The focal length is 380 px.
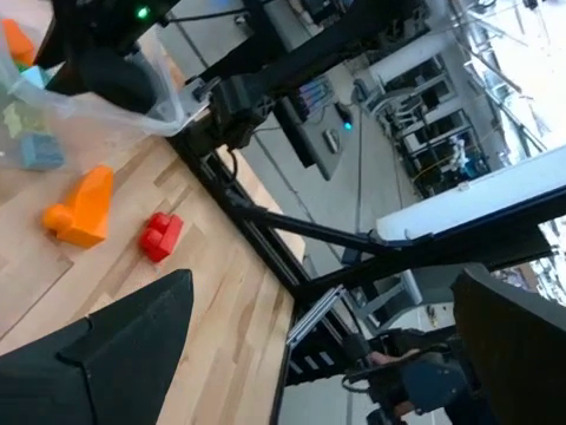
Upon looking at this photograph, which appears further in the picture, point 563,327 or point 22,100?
point 22,100

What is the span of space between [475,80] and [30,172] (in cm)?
523.6

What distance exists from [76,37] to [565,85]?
537.6 centimetres

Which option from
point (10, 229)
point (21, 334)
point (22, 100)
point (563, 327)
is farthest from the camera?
point (10, 229)

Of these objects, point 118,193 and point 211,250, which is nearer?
point 118,193

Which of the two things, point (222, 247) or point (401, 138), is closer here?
point (222, 247)

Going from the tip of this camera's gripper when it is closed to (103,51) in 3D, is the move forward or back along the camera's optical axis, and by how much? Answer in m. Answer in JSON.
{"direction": "forward", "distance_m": 0.215}

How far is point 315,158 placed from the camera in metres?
1.06

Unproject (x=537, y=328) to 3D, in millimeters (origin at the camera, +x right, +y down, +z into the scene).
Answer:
(48, 22, 72)

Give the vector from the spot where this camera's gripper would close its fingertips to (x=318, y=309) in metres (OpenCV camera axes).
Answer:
(0.057, 0.163, 0.607)

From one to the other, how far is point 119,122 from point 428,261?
1.743ft

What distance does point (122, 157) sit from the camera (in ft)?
1.72

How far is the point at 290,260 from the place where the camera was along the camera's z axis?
2.532ft

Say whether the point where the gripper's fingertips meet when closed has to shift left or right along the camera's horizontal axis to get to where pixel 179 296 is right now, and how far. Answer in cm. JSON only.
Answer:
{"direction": "left", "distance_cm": 3.7}

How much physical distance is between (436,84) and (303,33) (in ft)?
14.16

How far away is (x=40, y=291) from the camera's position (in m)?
0.36

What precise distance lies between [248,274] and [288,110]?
514 mm

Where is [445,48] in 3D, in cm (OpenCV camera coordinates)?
(199.2, -200.7, 466.7)

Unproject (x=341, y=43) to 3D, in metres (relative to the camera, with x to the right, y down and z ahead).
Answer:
(0.079, -0.228, 0.515)

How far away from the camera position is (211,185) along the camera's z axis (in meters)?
0.66

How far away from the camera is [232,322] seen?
0.58 meters

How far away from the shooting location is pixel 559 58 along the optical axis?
4232mm

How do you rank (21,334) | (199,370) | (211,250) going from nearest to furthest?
(21,334) → (199,370) → (211,250)

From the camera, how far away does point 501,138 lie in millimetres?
4700

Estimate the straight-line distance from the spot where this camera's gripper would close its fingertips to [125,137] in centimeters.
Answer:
34.0

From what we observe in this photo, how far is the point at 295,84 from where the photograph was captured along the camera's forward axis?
56.5 centimetres

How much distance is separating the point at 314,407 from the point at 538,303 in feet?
7.48
